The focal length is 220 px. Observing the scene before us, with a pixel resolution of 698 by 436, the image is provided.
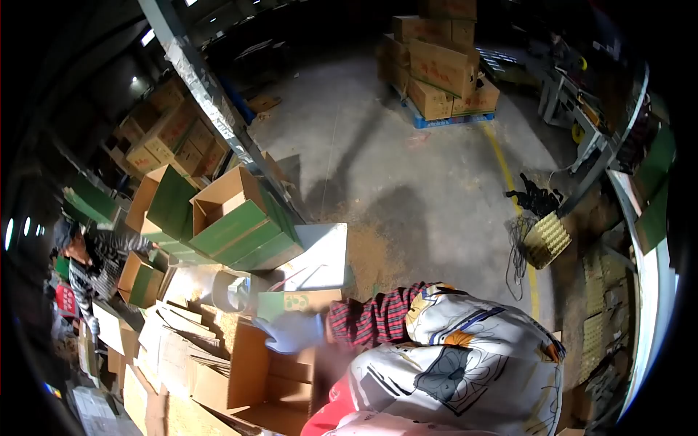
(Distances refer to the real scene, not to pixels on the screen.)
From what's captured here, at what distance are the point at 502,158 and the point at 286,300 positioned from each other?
218.8 centimetres

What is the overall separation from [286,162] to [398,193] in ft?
3.942

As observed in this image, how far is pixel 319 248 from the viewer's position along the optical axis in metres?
0.839

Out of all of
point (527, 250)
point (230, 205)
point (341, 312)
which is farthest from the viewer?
point (527, 250)

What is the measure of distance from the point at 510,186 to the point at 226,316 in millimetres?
2188

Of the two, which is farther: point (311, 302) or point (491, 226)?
point (491, 226)

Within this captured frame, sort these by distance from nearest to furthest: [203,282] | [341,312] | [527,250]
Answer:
[341,312], [203,282], [527,250]

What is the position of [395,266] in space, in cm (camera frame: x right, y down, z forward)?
(35.7, 33.5, 150.2)

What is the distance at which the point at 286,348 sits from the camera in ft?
1.147

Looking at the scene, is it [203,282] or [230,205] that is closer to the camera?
[230,205]

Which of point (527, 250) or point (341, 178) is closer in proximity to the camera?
point (527, 250)

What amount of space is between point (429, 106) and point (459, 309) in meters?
2.052

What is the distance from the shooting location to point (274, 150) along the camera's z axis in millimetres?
2281

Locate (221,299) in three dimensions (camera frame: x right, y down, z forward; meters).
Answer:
(-0.458, 0.305, 0.701)

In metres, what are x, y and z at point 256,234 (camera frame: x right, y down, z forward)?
(-0.263, 0.051, 0.632)

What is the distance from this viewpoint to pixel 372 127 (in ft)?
7.206

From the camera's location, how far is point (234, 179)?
659 millimetres

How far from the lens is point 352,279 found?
102.7 cm

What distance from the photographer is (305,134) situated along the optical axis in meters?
2.367

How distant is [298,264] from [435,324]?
2.167 feet

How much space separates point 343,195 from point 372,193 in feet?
0.831

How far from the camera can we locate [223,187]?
65.8cm

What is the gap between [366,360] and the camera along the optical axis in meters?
0.279
